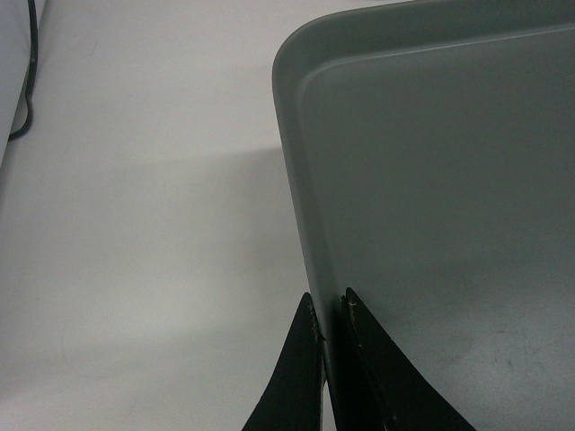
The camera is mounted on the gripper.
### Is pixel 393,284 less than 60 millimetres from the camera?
No

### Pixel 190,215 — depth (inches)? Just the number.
8.3

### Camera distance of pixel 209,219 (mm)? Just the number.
209

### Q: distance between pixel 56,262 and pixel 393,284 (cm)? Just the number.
18.3

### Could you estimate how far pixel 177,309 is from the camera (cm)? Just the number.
18.1

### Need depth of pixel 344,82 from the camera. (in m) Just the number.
0.144

